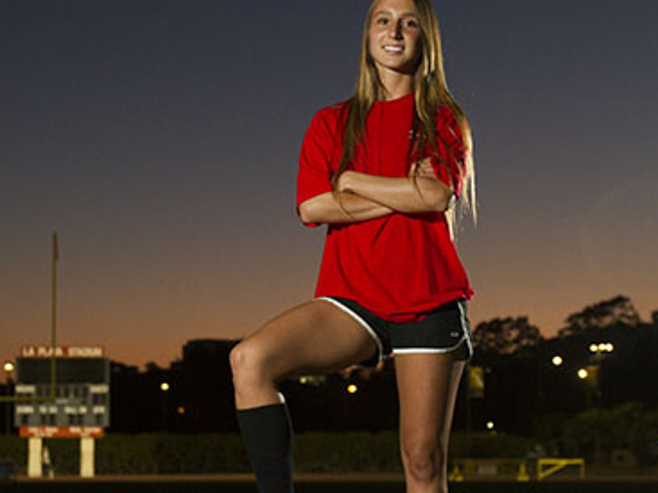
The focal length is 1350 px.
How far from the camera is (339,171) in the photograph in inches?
150

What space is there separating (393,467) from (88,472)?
1093cm

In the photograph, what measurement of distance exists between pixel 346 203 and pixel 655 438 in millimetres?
48744

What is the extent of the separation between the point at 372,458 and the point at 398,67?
45.0m

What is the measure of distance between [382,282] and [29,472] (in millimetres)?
43368

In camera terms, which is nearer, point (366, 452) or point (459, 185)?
point (459, 185)

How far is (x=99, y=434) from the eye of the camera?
4515 centimetres

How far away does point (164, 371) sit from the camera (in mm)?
79270

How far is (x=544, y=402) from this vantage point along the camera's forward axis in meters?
72.2

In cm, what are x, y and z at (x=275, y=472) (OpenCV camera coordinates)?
(-14, 59, 348)

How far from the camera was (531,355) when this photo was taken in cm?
7779

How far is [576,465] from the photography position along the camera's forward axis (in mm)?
46857

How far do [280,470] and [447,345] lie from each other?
1.84 ft

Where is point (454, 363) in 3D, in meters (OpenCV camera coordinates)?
(0.34, 0.32, 3.70)

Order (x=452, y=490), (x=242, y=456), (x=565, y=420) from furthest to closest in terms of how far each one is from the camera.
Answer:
(x=565, y=420) → (x=242, y=456) → (x=452, y=490)

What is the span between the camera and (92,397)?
4519 centimetres

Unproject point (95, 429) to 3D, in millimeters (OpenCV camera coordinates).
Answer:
(-7878, 6186, 45147)

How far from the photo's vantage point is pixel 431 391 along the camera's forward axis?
11.8 feet

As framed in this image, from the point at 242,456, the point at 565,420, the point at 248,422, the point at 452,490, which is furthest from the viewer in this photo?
the point at 565,420

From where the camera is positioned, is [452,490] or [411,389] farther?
[452,490]

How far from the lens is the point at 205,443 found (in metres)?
47.2

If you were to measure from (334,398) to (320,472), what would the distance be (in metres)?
25.2
